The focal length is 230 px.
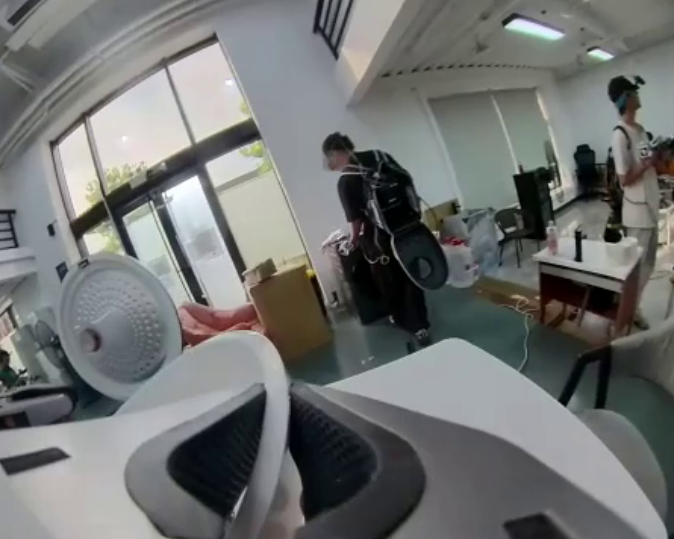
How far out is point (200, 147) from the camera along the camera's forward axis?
8.402 ft

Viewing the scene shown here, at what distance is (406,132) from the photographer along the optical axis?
9.556ft

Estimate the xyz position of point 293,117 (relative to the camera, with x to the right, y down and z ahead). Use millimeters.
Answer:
(-476, -1943, 2578)

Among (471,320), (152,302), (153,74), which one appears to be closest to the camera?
(152,302)

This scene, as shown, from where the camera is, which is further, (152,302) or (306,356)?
(306,356)

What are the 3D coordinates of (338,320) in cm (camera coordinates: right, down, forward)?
(2.7, 56.7, 256.8)

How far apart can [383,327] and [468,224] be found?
176.0cm

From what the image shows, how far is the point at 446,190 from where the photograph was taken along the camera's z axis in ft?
10.430

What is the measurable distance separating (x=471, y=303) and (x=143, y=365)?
2.379m

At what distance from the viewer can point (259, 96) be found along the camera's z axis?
2.443 metres

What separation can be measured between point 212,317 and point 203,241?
56.45 inches

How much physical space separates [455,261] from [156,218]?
3.850 m

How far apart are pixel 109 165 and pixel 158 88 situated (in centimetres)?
143.8

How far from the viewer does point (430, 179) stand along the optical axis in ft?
10.164

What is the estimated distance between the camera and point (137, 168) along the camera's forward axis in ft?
7.797

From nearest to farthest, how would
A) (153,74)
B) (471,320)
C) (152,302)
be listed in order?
(152,302), (471,320), (153,74)

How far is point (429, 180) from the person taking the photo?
309.7 cm

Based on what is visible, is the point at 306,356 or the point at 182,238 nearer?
the point at 306,356

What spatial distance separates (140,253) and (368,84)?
379.8 cm

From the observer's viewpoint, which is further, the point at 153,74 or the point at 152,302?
the point at 153,74

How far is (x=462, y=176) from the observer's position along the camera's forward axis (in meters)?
3.229

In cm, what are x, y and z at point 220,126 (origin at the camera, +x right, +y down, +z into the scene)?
(-152.3, -203.3, 260.5)

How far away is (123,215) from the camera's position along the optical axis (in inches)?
94.75
